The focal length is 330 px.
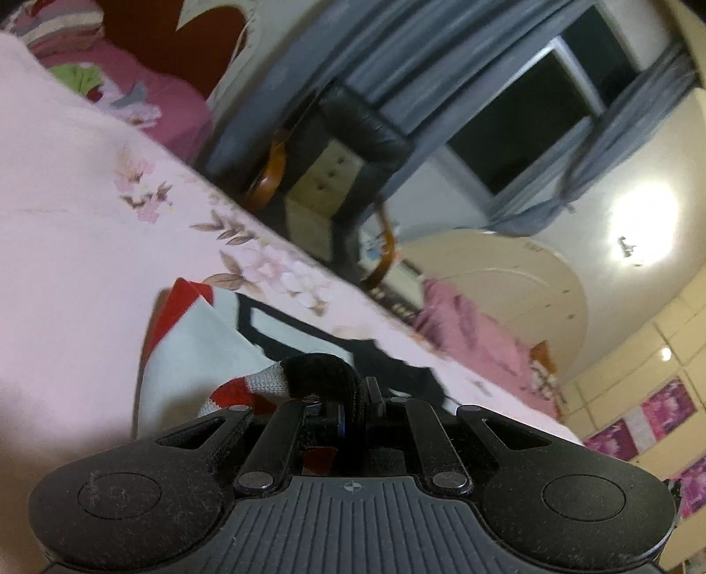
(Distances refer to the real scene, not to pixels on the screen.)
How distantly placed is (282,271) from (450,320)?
1488 mm

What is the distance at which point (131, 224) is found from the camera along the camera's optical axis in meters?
0.218

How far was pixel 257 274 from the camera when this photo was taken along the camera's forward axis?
0.960 ft

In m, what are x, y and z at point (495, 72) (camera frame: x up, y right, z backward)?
(1.000, 0.603, -1.053)

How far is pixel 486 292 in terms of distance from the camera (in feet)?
6.184

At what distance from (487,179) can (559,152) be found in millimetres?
468

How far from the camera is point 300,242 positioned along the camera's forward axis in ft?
3.545

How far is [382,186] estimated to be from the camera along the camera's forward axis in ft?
4.311

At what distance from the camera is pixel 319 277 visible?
1.145 feet

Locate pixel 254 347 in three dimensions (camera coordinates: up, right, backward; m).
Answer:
(-0.028, -0.071, -0.230)

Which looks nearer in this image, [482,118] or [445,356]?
[445,356]

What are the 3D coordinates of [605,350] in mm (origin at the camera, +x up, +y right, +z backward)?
(-376, 2265, -2338)

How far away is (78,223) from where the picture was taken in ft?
0.579

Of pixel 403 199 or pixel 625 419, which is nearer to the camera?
pixel 403 199

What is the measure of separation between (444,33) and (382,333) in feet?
4.364

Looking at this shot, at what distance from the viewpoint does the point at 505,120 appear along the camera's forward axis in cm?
133.6

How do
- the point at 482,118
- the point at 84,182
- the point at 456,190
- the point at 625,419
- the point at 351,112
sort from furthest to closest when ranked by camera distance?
the point at 625,419 > the point at 456,190 > the point at 482,118 > the point at 351,112 > the point at 84,182

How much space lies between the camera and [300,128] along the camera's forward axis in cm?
105.2

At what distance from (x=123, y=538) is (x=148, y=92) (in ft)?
4.580

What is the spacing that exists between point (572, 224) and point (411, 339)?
1762mm

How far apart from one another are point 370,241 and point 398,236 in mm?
187

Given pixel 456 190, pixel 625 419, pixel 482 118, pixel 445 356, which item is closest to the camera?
pixel 445 356

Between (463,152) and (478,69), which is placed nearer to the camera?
(478,69)
